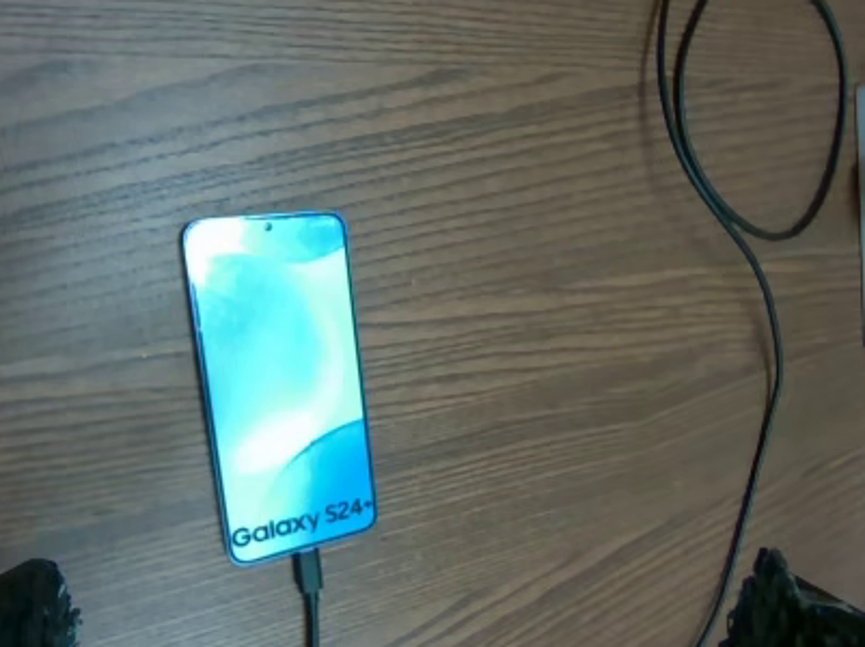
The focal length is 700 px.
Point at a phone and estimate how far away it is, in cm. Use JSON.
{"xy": [266, 264], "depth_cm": 31.6}
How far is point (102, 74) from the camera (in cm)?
28.7
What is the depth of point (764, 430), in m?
0.50
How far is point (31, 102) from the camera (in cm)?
27.6
